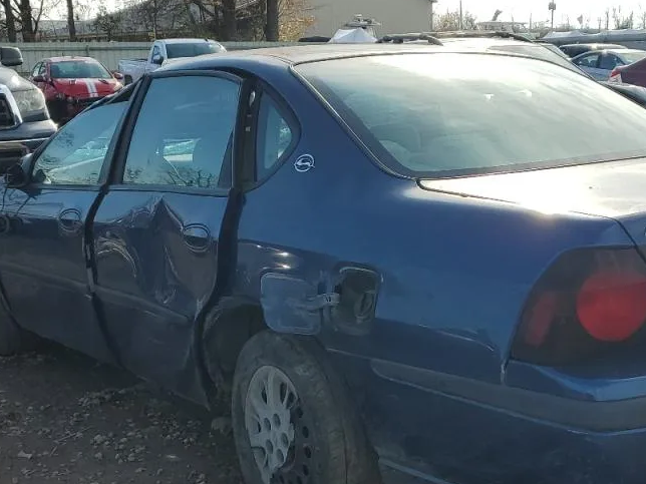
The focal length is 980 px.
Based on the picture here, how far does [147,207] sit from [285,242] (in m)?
0.91

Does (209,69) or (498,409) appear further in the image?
(209,69)

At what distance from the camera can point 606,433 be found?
2281mm

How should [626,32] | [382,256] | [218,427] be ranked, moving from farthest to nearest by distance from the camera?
[626,32]
[218,427]
[382,256]

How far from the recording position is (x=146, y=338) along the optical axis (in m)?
3.87

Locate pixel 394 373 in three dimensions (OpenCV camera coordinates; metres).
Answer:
(0.20, 0.36, 2.70)

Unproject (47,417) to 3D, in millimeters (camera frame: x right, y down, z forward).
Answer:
(-1274, 814, 4553)

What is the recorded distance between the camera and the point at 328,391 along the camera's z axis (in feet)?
9.60

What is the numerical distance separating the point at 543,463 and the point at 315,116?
138 cm

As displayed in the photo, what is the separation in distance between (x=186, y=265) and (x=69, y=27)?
37.8 m

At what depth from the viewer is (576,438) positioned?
7.58ft

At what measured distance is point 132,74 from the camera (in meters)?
23.1

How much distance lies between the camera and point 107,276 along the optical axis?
408 cm

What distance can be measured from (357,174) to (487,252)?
613 mm

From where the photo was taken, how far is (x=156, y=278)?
147 inches

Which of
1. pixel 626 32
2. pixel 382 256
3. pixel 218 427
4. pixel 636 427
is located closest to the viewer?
pixel 636 427

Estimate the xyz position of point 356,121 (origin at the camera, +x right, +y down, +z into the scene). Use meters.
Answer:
(0.11, -0.38, 3.16)

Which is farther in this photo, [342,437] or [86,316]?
[86,316]

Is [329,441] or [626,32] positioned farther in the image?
[626,32]

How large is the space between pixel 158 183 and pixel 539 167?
152cm

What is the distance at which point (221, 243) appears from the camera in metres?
3.37

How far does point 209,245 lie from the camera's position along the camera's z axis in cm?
342

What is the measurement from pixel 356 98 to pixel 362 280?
758 millimetres
